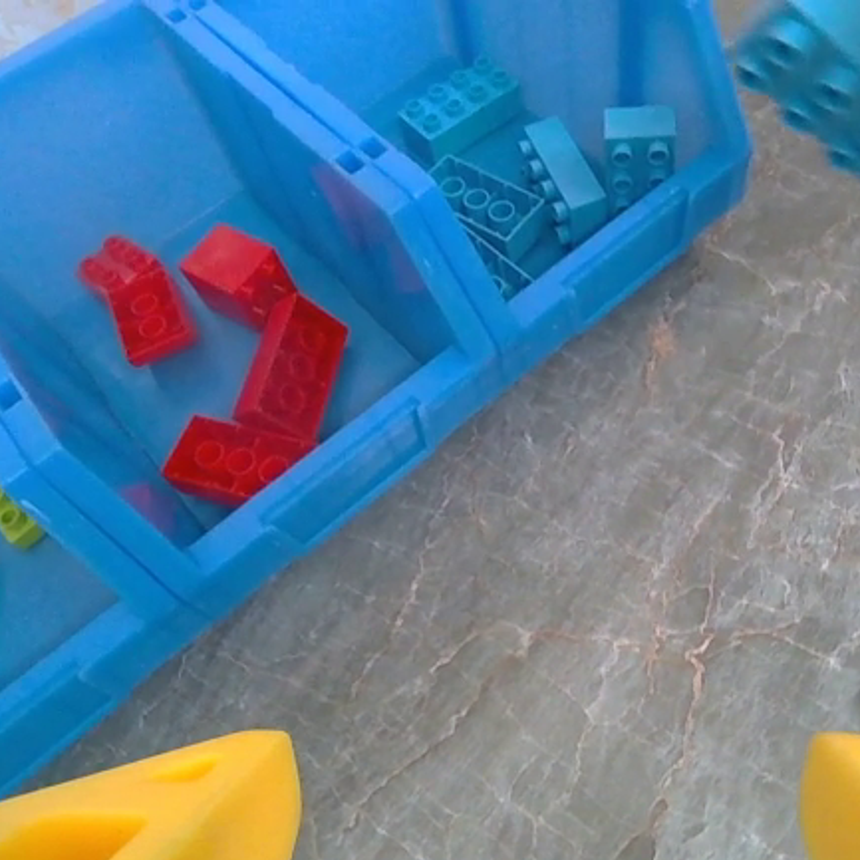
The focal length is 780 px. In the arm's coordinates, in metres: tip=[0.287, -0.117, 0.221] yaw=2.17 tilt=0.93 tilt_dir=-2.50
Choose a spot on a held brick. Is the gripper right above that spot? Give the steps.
Held brick: pixel (845, 80)
Spot straight below the gripper: (591, 846)
Offset right in the image: about 0.067 m
Offset up in the image: about 0.148 m
Image right, in the arm's axes = (cos(yaw), sin(yaw)) = (cos(2.17), sin(2.17)) = (-0.564, 0.826)
Image up, in the arm's axes = (-sin(yaw), cos(yaw)) = (-0.826, -0.564)
Move = offset right * image right + offset up * image up = 0.067 * (-0.564, 0.826) + 0.148 * (-0.826, -0.564) = (-0.160, -0.028) m
Goal = tip + move = (0.287, -0.117) + (-0.160, -0.028) = (0.127, -0.145) m
Length of the move = sqrt((-0.160)^2 + (-0.028)^2) = 0.162 m
Lined up (within 0.02 m)? 0.162 >= 0.02, so no
